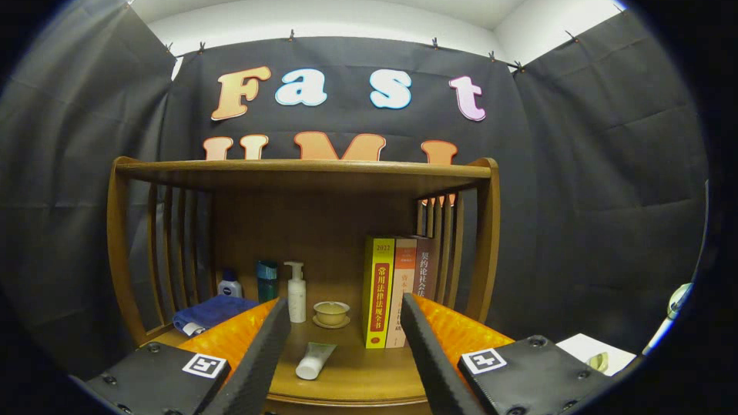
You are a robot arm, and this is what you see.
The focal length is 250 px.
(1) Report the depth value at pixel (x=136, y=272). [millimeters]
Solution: 705 millimeters.
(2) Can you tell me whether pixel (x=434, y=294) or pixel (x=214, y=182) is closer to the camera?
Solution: Pixel (x=214, y=182).
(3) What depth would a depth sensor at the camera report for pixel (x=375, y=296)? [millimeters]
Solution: 448 millimeters.
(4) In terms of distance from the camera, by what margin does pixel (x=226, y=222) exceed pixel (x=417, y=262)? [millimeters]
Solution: 143 millimeters.
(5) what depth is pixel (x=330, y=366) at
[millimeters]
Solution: 378 millimeters.
